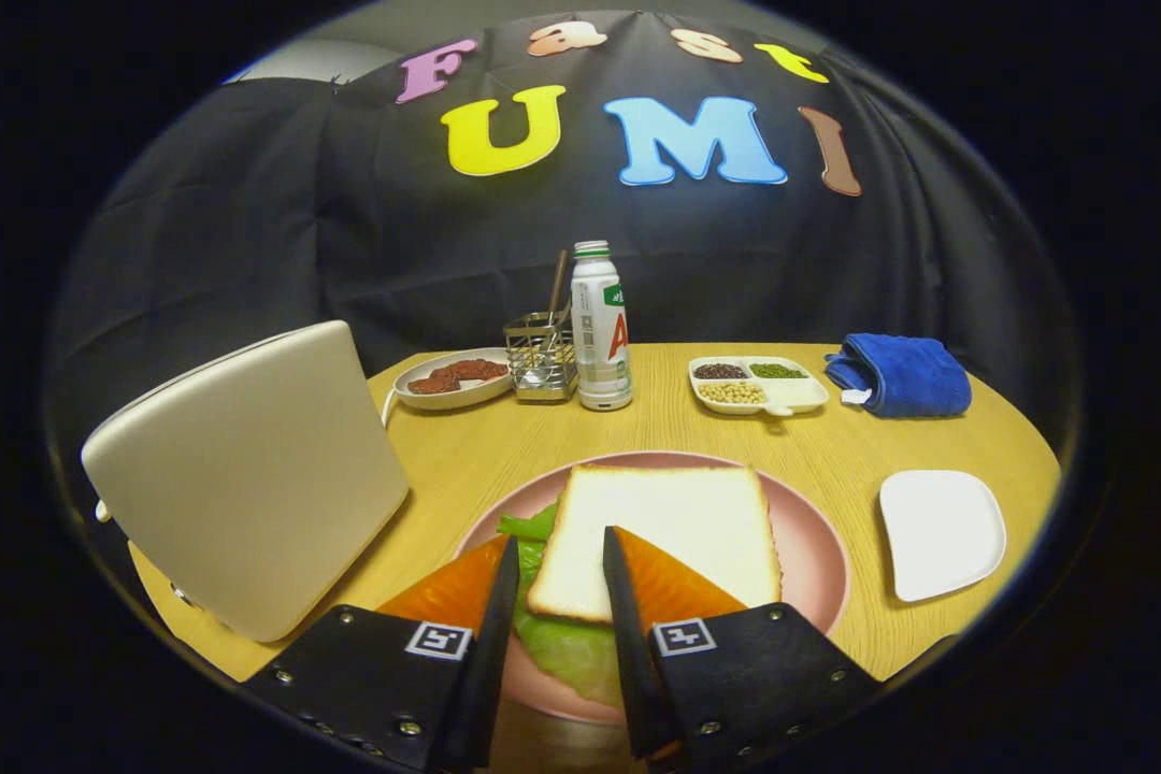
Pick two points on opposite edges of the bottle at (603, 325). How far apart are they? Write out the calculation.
True size ≈ 5.4 cm
Edges: (573, 328), (627, 323)
Size in the image = √((627 − 573)² + (328 − 323)²) = 54 px
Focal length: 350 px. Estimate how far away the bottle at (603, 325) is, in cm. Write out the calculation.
Distance = focal length × true size / size in the image = 350 × 5.4 / 54 = 35.0 cm
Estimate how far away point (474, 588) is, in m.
0.098
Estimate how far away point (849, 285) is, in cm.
53.6
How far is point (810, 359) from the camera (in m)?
0.448
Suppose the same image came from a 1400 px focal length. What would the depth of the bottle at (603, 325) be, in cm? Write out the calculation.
Distance = focal length × true size / size in the image = 1400 × 5.4 / 54 = 140.0 cm
